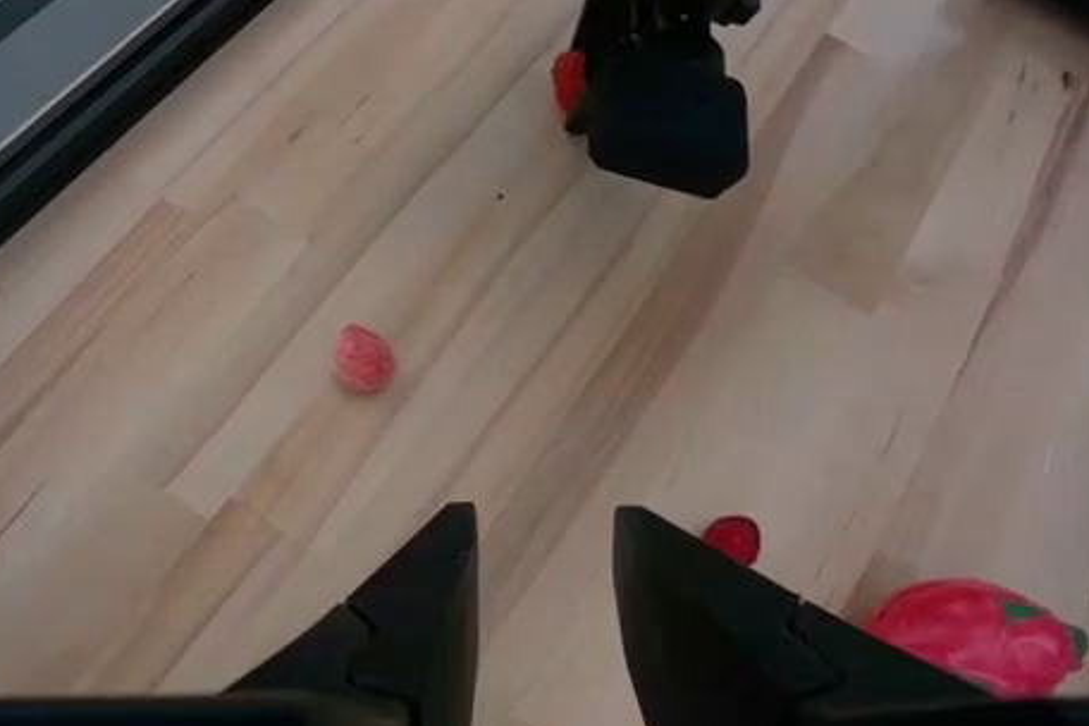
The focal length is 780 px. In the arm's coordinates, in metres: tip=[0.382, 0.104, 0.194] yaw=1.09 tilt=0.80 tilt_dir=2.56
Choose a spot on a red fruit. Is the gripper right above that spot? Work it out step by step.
Red fruit: at (961, 622)
Where the gripper would land: (450, 692)
Gap right in the picture ≈ 0.178 m
Gap up in the picture ≈ 0.020 m
Picture right, in the arm's axes = (cos(yaw), sin(yaw)) = (cos(1.09), sin(1.09)) = (0.462, 0.887)
Picture up, in the arm's axes = (-sin(yaw), cos(yaw)) = (-0.887, 0.462)
Move = gap right * picture right + gap up * picture up = 0.178 * (0.462, 0.887) + 0.020 * (-0.887, 0.462) = (0.064, 0.167) m
New position = tip + move = (0.382, 0.104) + (0.064, 0.167) = (0.446, 0.271) m
Length of the move = sqrt(0.064^2 + 0.167^2) = 0.179 m
Lined up (within 0.02 m)? 0.179 >= 0.02, so no
